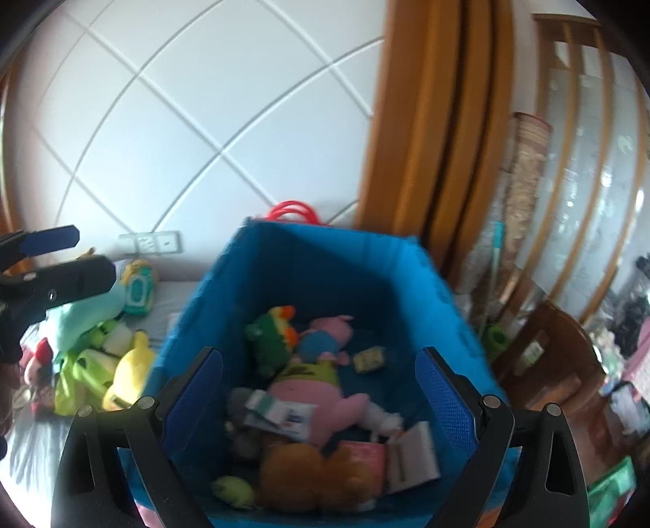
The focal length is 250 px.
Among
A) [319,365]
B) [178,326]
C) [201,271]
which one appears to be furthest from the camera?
[201,271]

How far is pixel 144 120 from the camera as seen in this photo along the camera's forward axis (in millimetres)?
516

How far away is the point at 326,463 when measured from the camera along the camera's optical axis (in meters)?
0.315

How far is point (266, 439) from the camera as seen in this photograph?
0.346 meters

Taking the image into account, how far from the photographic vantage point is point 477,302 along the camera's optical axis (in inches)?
40.35

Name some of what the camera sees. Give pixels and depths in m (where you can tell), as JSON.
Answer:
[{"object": "blue storage crate", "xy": [325, 260], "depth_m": 0.621}, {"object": "wooden chair", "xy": [549, 358]}, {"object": "brown plush", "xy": [301, 475], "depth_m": 0.279}, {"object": "yellow striped plush", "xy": [132, 374], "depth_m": 0.368}, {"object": "green plush", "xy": [270, 337], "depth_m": 0.512}, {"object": "pink plush", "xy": [321, 398], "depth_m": 0.404}]

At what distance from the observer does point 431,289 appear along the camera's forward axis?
0.435 m

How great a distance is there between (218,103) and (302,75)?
0.855 ft

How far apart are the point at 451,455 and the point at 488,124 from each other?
35.89 inches

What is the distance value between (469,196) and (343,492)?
0.916 m

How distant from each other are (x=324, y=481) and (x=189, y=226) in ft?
2.651

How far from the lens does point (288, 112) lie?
24.61 inches

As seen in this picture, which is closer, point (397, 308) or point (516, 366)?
point (397, 308)

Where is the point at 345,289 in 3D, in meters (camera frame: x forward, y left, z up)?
(0.656, -0.065, -0.031)

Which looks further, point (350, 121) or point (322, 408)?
point (350, 121)

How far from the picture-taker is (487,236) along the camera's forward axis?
0.843 meters

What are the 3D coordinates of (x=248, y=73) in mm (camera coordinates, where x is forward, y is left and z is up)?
(526, 207, 592)

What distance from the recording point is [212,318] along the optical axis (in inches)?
13.83
